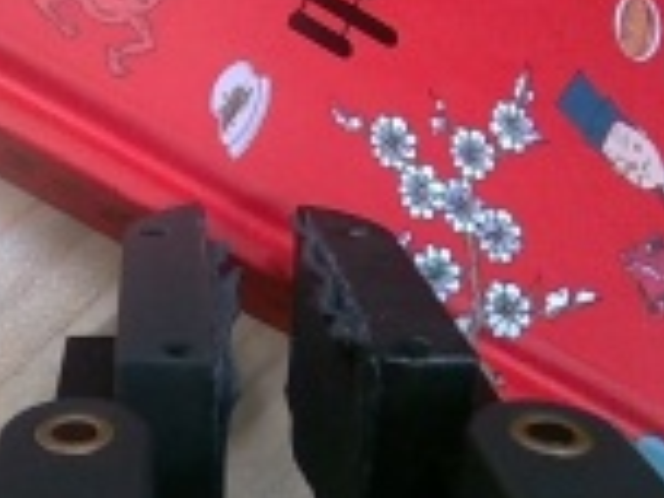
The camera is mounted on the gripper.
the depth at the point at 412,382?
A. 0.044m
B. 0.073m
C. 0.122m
B
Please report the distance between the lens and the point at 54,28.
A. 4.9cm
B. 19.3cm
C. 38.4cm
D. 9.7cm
D
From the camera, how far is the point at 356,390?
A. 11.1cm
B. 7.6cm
B
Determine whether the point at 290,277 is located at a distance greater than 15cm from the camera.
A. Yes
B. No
B
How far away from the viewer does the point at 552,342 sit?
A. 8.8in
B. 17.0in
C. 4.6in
C
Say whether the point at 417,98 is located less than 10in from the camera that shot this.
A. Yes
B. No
A
